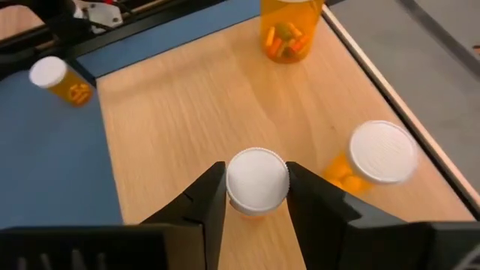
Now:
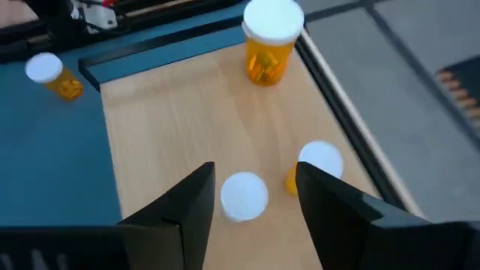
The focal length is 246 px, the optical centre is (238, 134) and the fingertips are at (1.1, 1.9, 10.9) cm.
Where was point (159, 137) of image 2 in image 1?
[164, 134]
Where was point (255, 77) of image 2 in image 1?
[275, 54]
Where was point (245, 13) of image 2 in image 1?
out of view
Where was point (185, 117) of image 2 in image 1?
[194, 108]
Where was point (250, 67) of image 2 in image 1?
[268, 43]
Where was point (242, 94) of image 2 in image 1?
[261, 75]
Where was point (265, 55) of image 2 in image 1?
[286, 26]
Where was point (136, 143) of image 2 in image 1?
[138, 143]
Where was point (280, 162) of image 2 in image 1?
[315, 152]
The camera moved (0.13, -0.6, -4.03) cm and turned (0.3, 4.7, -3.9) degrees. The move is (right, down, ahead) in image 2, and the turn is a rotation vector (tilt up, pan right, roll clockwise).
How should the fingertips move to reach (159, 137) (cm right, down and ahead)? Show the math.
In image 1: (164, 134)
Lens distortion: small
Corrected for the turn = (164, 134) rotated by (-0.3, -4.7, 3.9) degrees = (142, 129)
Parallax in x = 142 - 159 = -17 px
Pixels from centre = 142 - 238 = -96 px
Depth = (focal length × move right - pixels from centre × move ahead) / parallax = (246 × 0.13 - (-96) × (-4.03)) / (-17) = (31.98 - 386.88) / (-17) = -354.9 / (-17) = 20.9 cm
Right of the camera = (x - centre x) × depth / focal length = (159 - 238) × 20.9 / 246 = -6.7 cm
Down from the camera = (y - centre y) × depth / focal length = (137 - 134) × 20.9 / 246 = 0.3 cm
Offset = (right, down, depth) - fingertips = (-6.7, 0.3, 20.9) - (1.1, 1.9, 10.9) = (-7.8, -1.6, 10.0) cm
Would closing now pinch that exact spot? no
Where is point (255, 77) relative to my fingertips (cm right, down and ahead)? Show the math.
In image 1: (275, 54)
Lens distortion: small
Corrected for the turn = (275, 54) rotated by (-0.3, -4.7, 3.9) degrees = (260, 58)
Parallax in y = 58 - 77 = -19 px
Pixels from centre = 58 - 134 = -76 px
Depth = (focal length × move down - pixels from centre × move ahead) / parallax = (246 × (-0.6) - (-76) × (-4.03)) / (-19) = (-147.6 - 306.28) / (-19) = -453.88 / (-19) = 23.9 cm
Right of the camera = (x - centre x) × depth / focal length = (255 - 238) × 23.9 / 246 = 1.7 cm
Down from the camera = (y - centre y) × depth / focal length = (77 - 134) × 23.9 / 246 = -5.5 cm
Offset = (right, down, depth) - fingertips = (1.7, -5.5, 23.9) - (1.1, 1.9, 10.9) = (0.6, -7.4, 13.0) cm
Would closing now pinch that exact spot? no
